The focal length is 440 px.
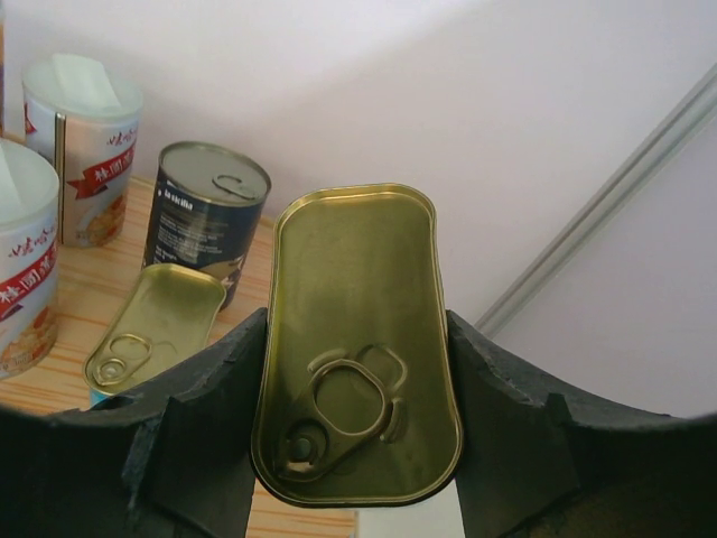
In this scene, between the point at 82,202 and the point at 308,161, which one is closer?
the point at 82,202

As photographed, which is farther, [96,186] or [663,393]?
[663,393]

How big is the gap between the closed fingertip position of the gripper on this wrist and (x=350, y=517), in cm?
17.9

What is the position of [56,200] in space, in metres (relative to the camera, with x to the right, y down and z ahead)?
(-0.149, -0.033, 0.212)

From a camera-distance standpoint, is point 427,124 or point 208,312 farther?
point 427,124

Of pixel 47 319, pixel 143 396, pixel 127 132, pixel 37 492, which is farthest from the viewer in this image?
pixel 127 132

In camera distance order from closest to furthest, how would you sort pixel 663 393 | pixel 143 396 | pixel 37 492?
pixel 37 492 < pixel 143 396 < pixel 663 393

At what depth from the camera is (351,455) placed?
0.106m

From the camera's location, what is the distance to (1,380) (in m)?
0.248

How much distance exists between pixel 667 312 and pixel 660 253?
79 millimetres

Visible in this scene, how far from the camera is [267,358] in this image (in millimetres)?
122

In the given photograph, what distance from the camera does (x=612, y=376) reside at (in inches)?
22.41

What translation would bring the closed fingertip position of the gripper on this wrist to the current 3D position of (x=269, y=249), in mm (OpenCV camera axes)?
(-88, -35, 274)

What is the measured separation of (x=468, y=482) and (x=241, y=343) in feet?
0.215

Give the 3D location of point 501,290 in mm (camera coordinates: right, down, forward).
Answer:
(249, 40, 783)

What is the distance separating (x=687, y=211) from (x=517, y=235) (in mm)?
222

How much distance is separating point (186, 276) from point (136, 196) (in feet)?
0.483

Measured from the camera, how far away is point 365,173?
0.599 metres

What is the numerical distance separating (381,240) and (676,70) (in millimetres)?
584

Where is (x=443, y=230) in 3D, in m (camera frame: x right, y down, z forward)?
(0.125, -0.059, 0.677)

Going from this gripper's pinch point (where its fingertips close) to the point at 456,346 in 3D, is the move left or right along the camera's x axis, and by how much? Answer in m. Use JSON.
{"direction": "right", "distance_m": 0.027}

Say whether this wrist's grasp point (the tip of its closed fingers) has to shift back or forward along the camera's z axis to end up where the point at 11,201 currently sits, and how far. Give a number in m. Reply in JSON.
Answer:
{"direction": "forward", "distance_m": 0.041}

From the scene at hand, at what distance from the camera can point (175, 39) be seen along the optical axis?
0.468 m

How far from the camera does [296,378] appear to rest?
0.117 m

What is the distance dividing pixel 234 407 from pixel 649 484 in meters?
0.077

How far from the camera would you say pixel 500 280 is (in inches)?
30.05

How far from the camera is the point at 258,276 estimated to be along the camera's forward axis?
393 mm
